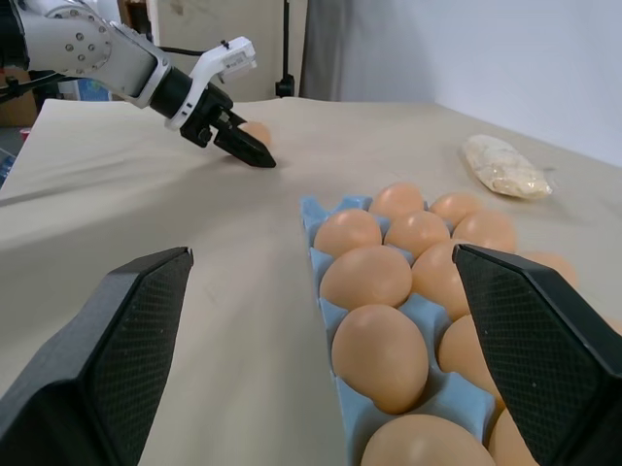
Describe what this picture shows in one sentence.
A gripper's dark fingers frame a blue tray of brown eggs on a pale tabletop, with another robot arm reaching toward an egg in the background.
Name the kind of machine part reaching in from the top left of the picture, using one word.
Arm
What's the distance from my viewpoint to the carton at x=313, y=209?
roughly 300 millimeters
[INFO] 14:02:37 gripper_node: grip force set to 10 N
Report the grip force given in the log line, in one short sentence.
The grip force was set to 10 N.
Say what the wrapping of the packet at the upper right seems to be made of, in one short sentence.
It seems to be made of clear plastic.
